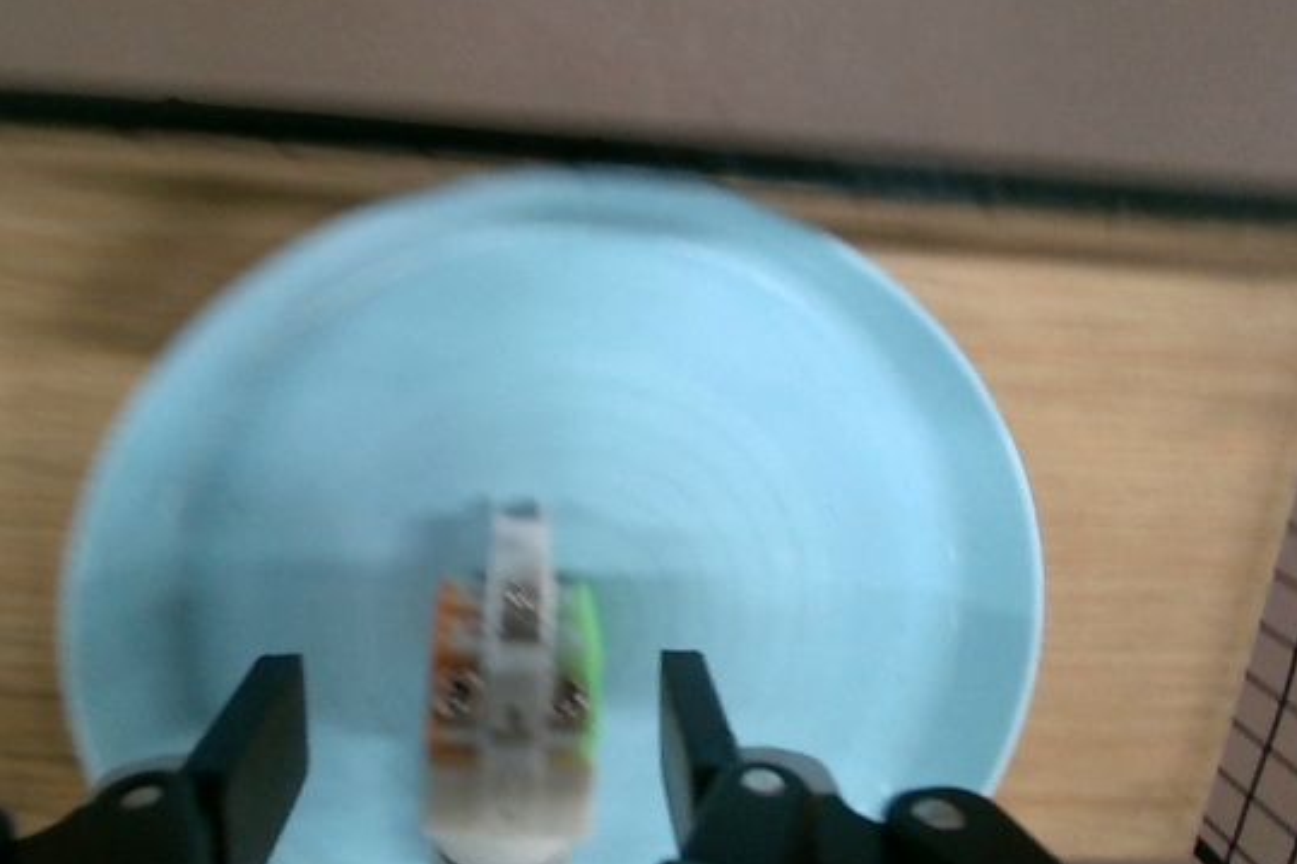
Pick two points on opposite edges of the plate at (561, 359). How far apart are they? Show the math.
Physical size ~ 18.2 cm
Opposite edges: (72, 546), (1036, 534)
Apparent size = sqrt((1036 - 72)**2 + (546 - 534)**2) = 964 px
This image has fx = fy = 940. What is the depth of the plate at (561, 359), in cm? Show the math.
Depth = focal length * physical size / apparent size = 940 * 18.2 / 964 = 17.7 cm
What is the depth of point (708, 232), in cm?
16.9
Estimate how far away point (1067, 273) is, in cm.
18.8
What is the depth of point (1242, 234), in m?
0.189
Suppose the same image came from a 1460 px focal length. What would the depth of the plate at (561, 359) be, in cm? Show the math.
Depth = focal length * physical size / apparent size = 1460 * 18.2 / 964 = 27.6 cm
